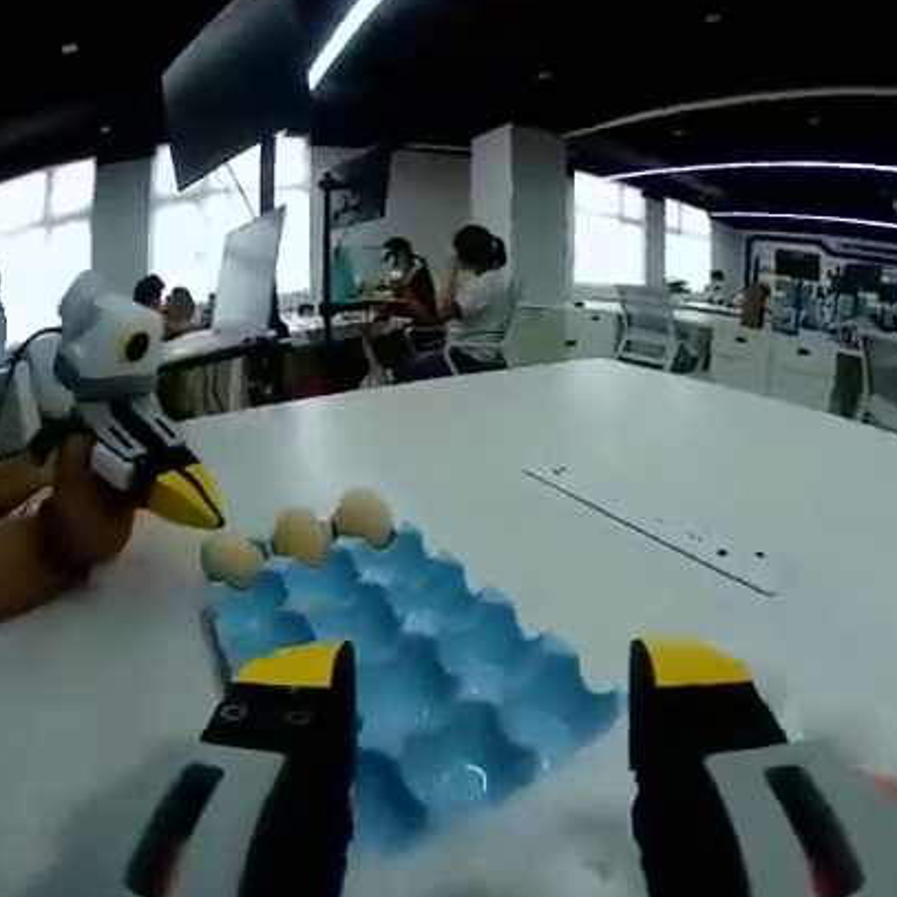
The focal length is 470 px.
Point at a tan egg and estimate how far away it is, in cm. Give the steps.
Pixel: (361, 515)
Endpoints: (338, 506), (393, 525)
Apparent size = √((393 − 338)² + (525 − 506)²) = 58 px
Real size ≈ 4.0 cm
Depth = focal length × real size ÷ apparent size = 470 × 4.0 ÷ 58 = 32.4 cm
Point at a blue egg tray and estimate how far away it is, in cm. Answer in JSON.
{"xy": [473, 708], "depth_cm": 16.8}
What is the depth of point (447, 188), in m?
4.611
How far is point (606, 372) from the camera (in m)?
1.039
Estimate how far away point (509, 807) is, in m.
0.120
